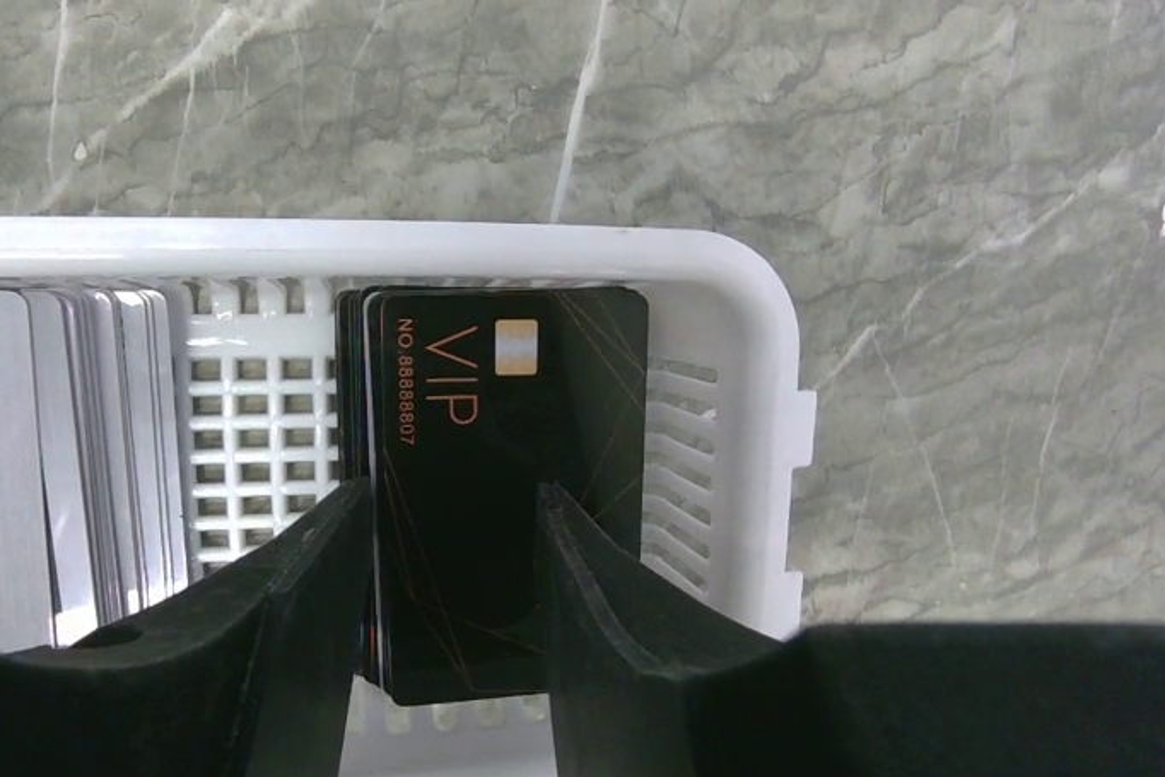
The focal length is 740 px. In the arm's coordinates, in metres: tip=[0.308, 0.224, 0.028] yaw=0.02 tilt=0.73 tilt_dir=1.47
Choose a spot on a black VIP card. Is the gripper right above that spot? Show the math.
Black VIP card: at (508, 368)
Going straight down, the gripper lands at: (449, 499)
Gap right in the picture ≈ 0.011 m
Gap up in the picture ≈ 0.027 m
Picture right, in the arm's axes = (cos(yaw), sin(yaw)) = (cos(0.02), sin(0.02)) = (1.000, 0.020)
Picture up, in the arm's axes = (-sin(yaw), cos(yaw)) = (-0.020, 1.000)
Move = gap right × picture right + gap up × picture up = 0.011 × (1.000, 0.020) + 0.027 × (-0.020, 1.000) = (0.010, 0.027) m
Goal = tip + move = (0.308, 0.224) + (0.010, 0.027) = (0.318, 0.251) m
Length of the move = √(0.010² + 0.027²) = 0.029 m
Lined up (within 0.02 m)? 0.029 ≥ 0.02, so no
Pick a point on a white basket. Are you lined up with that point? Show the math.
White basket: at (441, 760)
Going straight down, the gripper lands at: (449, 499)
Gap right in the picture ≈ -0.001 m
Gap up in the picture ≈ -0.073 m
Picture right, in the arm's axes = (cos(yaw), sin(yaw)) = (cos(0.02), sin(0.02)) = (1.000, 0.020)
Picture up, in the arm's axes = (-sin(yaw), cos(yaw)) = (-0.020, 1.000)
Move = gap right × picture right + gap up × picture up = -0.001 × (1.000, 0.020) + (-0.073) × (-0.020, 1.000) = (0.000, -0.073) m
Goal = tip + move = (0.308, 0.224) + (0.000, -0.073) = (0.308, 0.151) m
Length of the move = √(0.000² + (-0.073)²) = 0.073 m
Lined up (within 0.02 m)? 0.073 ≥ 0.02, so no
